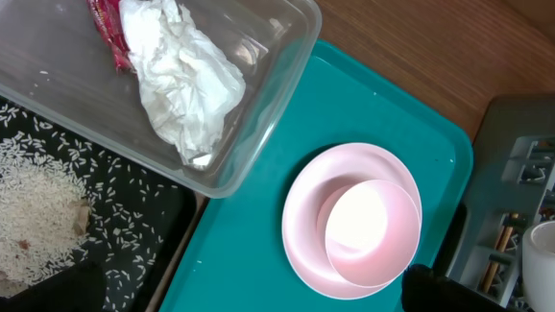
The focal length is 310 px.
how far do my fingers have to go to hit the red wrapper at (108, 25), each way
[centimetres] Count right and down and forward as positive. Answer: -13.1, -6.4, +23.1
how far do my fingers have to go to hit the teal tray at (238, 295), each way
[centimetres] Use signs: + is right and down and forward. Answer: -2.0, +22.0, +18.6
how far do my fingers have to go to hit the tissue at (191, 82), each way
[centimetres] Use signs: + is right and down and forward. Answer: -6.2, -1.3, +23.5
